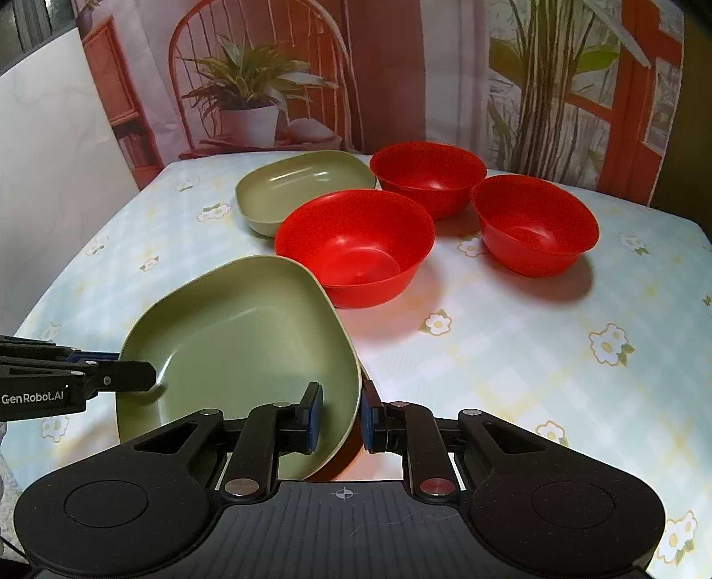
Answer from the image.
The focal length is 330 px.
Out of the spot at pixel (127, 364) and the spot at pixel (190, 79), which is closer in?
spot at pixel (127, 364)
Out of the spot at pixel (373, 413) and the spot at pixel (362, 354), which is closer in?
spot at pixel (373, 413)
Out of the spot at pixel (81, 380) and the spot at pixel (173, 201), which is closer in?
spot at pixel (81, 380)
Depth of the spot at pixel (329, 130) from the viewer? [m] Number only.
0.526
